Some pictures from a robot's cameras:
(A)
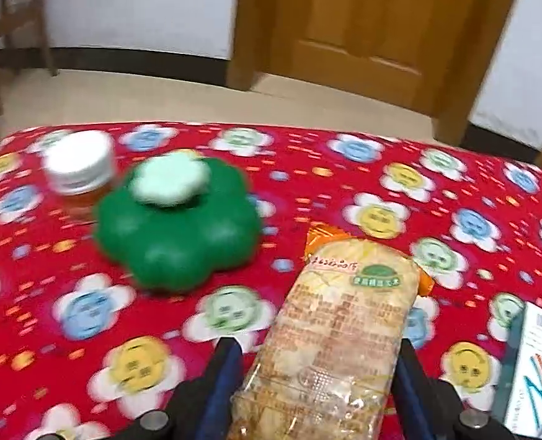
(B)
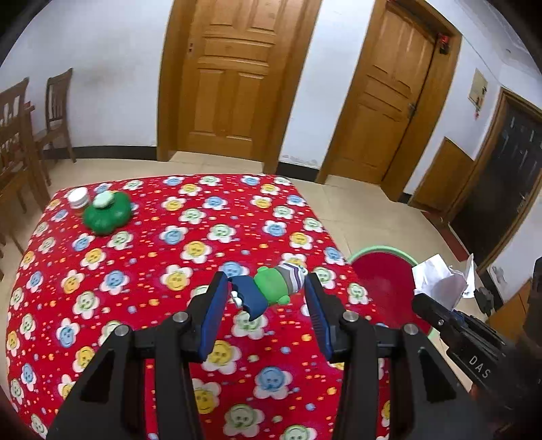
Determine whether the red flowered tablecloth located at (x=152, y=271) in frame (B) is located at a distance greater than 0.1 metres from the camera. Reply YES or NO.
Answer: YES
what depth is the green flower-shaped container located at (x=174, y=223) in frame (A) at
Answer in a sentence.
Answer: The distance between the lens and the green flower-shaped container located at (x=174, y=223) in frame (A) is 0.188 metres.
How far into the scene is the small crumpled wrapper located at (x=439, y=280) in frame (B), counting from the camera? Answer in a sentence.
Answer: The small crumpled wrapper located at (x=439, y=280) in frame (B) sits 0.140 metres from the camera.
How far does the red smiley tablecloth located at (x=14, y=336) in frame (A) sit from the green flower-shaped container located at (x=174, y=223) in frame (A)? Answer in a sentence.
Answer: Measured point to point, the green flower-shaped container located at (x=174, y=223) in frame (A) and the red smiley tablecloth located at (x=14, y=336) in frame (A) are 0.106 metres apart.
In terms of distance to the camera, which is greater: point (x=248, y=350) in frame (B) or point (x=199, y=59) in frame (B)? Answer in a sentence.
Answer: Between point (x=248, y=350) in frame (B) and point (x=199, y=59) in frame (B), the more distant from the lens is point (x=199, y=59) in frame (B).
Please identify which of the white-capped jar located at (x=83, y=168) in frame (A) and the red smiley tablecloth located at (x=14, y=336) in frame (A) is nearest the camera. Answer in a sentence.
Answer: Between the white-capped jar located at (x=83, y=168) in frame (A) and the red smiley tablecloth located at (x=14, y=336) in frame (A), the one closer to the camera is the red smiley tablecloth.
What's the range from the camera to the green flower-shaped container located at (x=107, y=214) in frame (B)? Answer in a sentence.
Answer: The camera is separated from the green flower-shaped container located at (x=107, y=214) in frame (B) by 0.250 metres.
